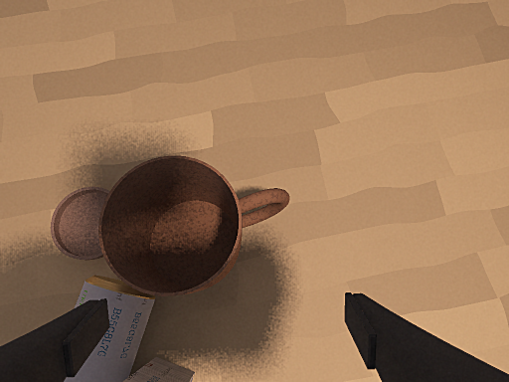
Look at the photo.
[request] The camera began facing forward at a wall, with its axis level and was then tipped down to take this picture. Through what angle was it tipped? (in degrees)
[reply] 74
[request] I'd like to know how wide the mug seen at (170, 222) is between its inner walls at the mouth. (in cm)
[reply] 8
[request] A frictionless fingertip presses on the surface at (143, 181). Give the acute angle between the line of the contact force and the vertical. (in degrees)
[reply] 89
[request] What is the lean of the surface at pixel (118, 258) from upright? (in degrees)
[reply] 1
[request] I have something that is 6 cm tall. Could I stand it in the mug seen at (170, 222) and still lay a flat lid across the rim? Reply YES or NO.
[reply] YES
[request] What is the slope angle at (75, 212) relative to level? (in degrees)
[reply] 0
